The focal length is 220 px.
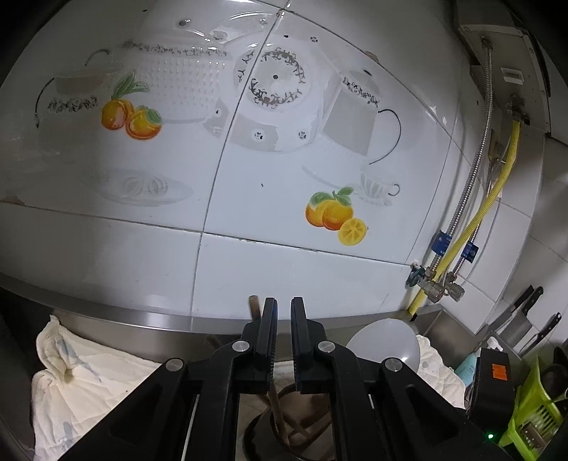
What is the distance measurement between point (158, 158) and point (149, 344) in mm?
203

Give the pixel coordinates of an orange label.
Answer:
[499,371]

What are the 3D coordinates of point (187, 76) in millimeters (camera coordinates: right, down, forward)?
(-82, -144, 130)

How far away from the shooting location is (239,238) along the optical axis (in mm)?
221

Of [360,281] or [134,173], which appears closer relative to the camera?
[134,173]

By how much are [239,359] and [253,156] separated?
16.8cm

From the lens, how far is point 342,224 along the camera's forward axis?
0.259 meters

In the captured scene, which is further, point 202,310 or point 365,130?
point 202,310

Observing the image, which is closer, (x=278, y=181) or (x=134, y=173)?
(x=134, y=173)

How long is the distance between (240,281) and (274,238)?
6.2 cm

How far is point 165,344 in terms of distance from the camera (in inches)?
8.29

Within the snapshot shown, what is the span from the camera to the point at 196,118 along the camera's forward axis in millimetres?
153

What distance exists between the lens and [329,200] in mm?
237

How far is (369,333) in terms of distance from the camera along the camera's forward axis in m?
0.207

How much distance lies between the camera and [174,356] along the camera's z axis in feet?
0.728

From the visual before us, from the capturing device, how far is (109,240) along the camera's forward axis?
167mm

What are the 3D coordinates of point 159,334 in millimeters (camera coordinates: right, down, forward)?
(-140, 100, 202)

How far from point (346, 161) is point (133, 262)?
252mm
